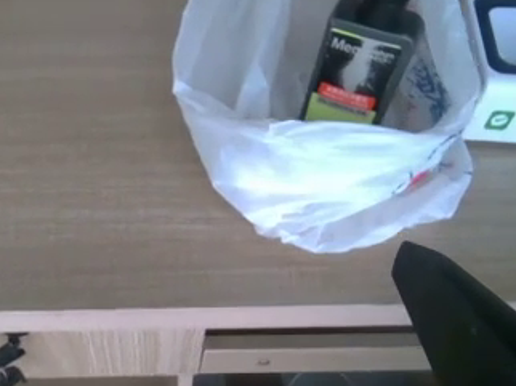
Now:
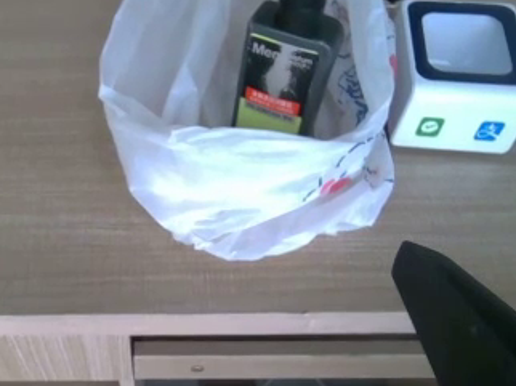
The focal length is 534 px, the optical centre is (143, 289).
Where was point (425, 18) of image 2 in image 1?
[492, 12]
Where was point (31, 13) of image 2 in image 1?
[83, 11]
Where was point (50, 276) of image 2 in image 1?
[134, 270]
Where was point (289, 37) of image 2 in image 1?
[372, 32]
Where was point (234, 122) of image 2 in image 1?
[304, 116]
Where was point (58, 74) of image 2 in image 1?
[118, 71]
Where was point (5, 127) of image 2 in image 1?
[71, 123]
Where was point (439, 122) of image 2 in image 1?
[509, 115]
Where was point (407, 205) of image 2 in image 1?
[483, 198]
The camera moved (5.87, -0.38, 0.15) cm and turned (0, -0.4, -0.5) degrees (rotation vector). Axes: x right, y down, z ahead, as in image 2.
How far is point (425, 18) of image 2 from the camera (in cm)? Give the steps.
In image 1: (492, 12)
Lens distortion: small
Corrected for the turn = (492, 12) rotated by (0, 0.4, 0.5) degrees = (500, 14)
Disparity in x = 500 − 425 = 75 px
Pixels from centre = 500 − 143 = 357 px
Depth = (focal length × move right − pixels from centre × move ahead) / disparity = (534 × 5.87 − 357 × 0.15) / 75 = (3134.58 − 53.55) / 75 = 3081.03 / 75 = 41.1 cm
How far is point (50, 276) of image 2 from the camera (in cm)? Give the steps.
In image 1: (134, 270)
Lens distortion: small
Corrected for the turn = (134, 270) rotated by (0, 0.4, 0.5) degrees = (138, 270)
Disparity in x = 138 − 50 = 88 px
Pixels from centre = 138 − 143 = -5 px
Depth = (focal length × move right − pixels from centre × move ahead) / disparity = (534 × 5.87 − (-5) × 0.15) / 88 = (3134.58 − (-0.75)) / 88 = 3135.33 / 88 = 35.6 cm
